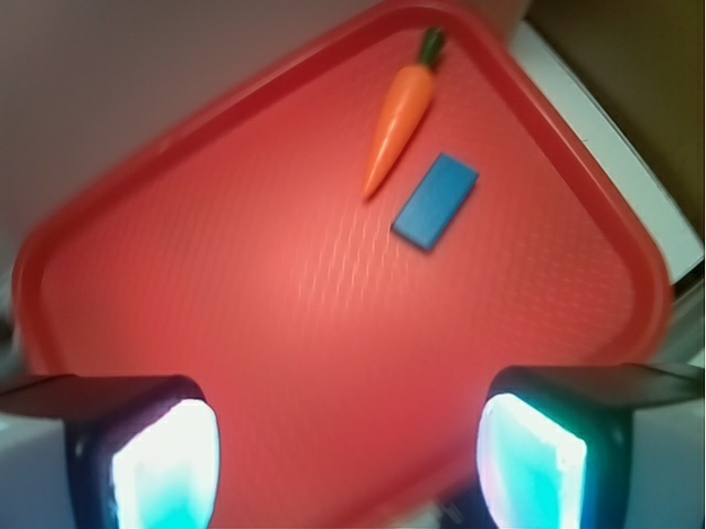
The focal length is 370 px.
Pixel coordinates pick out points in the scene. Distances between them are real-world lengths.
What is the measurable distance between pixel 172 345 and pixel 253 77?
20.7 cm

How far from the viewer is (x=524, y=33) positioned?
10.39 inches

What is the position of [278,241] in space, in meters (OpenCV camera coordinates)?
(-0.040, -0.020, 0.258)

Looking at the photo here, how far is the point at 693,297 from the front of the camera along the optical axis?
0.225 m

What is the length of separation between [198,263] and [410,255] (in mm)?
152

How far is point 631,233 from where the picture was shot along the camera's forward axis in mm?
221

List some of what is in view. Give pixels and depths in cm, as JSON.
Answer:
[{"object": "red tray", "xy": [277, 365], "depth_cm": 24.7}]

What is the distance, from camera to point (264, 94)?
270 mm

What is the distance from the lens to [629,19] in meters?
0.197

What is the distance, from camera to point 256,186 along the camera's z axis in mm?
266

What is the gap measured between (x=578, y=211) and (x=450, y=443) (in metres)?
0.177

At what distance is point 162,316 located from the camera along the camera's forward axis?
26.0cm

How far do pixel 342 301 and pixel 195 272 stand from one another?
0.355 feet

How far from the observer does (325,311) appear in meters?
0.248

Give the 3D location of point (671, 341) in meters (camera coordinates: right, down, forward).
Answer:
(0.225, 0.048, 0.223)
